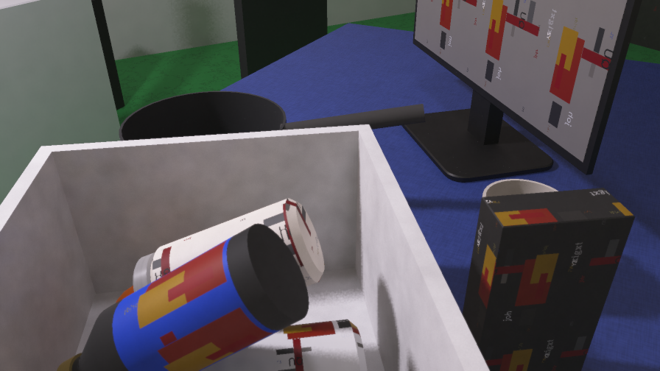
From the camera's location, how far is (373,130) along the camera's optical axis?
0.899 meters

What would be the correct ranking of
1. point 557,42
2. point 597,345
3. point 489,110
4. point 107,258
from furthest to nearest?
point 489,110, point 557,42, point 107,258, point 597,345

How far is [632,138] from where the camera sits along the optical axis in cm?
86.7

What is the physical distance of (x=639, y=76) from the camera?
43.87 inches

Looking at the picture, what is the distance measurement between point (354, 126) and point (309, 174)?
6.4cm

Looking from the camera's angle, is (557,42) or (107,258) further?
(557,42)

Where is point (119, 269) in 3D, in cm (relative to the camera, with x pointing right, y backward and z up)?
(-21.5, -54.8, -8.5)

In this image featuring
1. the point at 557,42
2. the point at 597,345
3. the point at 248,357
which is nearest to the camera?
the point at 248,357

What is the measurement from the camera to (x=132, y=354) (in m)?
0.324

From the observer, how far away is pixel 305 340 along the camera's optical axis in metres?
0.396

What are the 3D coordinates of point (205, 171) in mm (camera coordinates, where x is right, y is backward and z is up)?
(-117, -505, 13)

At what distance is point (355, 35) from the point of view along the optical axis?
4.534ft

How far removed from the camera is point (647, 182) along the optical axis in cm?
75.1

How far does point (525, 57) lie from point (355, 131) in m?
0.300

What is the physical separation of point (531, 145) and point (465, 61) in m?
0.165

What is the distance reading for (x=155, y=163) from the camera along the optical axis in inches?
19.44

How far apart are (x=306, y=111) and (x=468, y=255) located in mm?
460

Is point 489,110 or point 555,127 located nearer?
point 555,127

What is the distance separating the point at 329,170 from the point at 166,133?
315mm

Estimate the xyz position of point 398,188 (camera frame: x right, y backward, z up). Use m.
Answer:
(0.053, -0.417, -0.003)

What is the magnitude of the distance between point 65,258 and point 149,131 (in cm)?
26.6

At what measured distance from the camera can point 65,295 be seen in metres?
0.480

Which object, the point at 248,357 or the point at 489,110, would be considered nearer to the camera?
the point at 248,357
